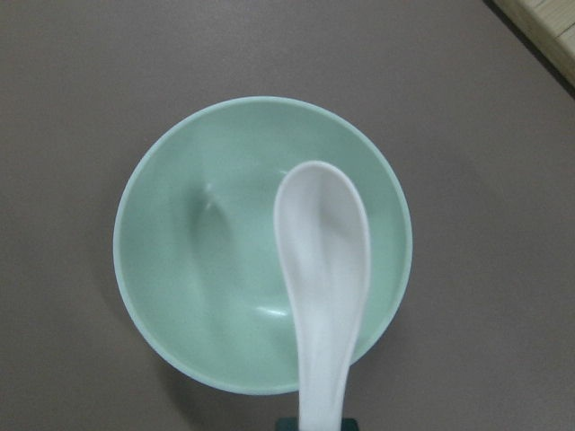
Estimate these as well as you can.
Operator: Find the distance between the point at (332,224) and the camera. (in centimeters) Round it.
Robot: 18 centimeters.
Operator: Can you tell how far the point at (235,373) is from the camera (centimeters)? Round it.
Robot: 19 centimeters.
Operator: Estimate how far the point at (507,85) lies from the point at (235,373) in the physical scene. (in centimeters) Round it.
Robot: 24 centimeters.
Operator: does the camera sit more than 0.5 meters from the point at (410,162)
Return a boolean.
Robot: False
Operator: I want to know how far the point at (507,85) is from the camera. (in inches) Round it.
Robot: 11 inches.
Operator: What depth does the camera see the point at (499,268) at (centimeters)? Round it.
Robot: 25 centimeters.
